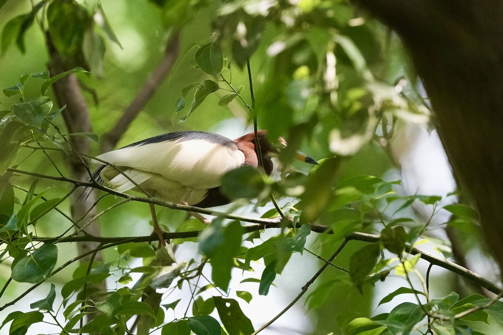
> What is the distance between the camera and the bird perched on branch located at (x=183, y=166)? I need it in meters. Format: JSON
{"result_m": 1.033}
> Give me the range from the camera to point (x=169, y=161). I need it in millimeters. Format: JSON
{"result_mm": 1027}
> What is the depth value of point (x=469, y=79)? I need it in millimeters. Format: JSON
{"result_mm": 524}
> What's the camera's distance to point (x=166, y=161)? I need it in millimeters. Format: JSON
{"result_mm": 1025}
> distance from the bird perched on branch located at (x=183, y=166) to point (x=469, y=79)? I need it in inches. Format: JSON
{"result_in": 22.7}
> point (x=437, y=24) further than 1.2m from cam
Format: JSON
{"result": false}
